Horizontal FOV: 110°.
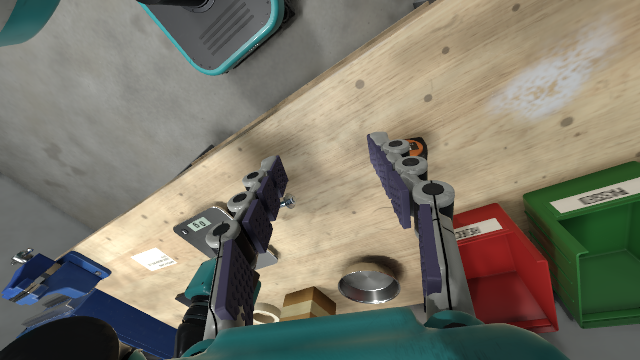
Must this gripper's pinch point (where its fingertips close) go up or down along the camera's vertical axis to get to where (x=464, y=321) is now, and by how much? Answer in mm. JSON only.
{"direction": "down", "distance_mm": 37}

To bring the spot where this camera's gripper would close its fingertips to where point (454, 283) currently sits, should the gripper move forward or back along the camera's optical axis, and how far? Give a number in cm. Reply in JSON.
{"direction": "back", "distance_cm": 8.9}

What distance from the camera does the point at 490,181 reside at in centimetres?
38.4

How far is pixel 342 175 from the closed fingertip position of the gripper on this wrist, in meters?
0.264

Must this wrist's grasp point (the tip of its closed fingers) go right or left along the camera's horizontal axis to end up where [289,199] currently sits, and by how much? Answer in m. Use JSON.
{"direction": "left", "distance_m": 0.056}

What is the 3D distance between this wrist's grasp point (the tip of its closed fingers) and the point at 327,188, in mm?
284

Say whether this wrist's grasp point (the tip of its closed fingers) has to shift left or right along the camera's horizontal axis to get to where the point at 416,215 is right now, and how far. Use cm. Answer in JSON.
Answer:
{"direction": "right", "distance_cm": 3.6}

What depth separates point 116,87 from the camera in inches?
51.65

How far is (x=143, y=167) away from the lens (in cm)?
165.5

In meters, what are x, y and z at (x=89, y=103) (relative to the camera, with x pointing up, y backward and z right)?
(0.475, -1.393, -1.431)

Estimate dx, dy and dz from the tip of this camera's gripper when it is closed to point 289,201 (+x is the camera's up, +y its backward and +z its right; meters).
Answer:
(-0.044, -0.237, -0.056)

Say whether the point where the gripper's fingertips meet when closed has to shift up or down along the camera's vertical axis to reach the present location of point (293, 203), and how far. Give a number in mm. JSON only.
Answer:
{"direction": "down", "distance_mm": 48}

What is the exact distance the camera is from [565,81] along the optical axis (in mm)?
286

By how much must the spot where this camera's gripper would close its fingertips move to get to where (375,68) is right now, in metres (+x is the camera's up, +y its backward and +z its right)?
(0.143, -0.153, 0.071)

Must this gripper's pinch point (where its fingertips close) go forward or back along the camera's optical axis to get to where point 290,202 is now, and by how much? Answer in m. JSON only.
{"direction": "forward", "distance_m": 0.236}

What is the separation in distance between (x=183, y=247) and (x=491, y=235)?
0.697 m

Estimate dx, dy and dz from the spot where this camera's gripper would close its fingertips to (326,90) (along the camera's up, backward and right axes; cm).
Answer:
(12.3, -17.6, 0.6)

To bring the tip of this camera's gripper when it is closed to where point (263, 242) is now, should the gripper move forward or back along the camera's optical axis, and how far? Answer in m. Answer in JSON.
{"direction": "back", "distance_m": 0.038}

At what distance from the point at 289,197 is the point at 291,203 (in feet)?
0.037
